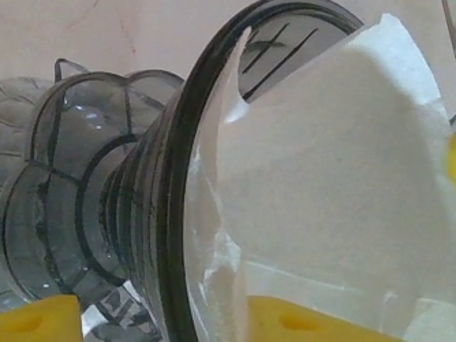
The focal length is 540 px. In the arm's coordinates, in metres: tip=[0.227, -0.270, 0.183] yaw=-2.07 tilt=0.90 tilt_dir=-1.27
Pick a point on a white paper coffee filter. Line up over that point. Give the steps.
White paper coffee filter: at (336, 178)
Spot straight below the gripper: (162, 322)
Offset right in the picture ≈ 0.073 m
Offset up in the picture ≈ 0.027 m
Picture right, in the arm's axes = (cos(yaw), sin(yaw)) = (cos(-2.07), sin(-2.07)) = (-0.479, -0.878)
Picture up, in the arm's axes = (-sin(yaw), cos(yaw)) = (0.878, -0.479)
Move = offset right × picture right + offset up × picture up = 0.073 × (-0.479, -0.878) + 0.027 × (0.878, -0.479) = (-0.011, -0.077) m
New position = tip + move = (0.227, -0.270) + (-0.011, -0.077) = (0.216, -0.347) m
Distance to move = √((-0.011)² + (-0.077)²) = 0.078 m
Lined up before moving (within 0.02 m)? 0.078 ≥ 0.02, so no
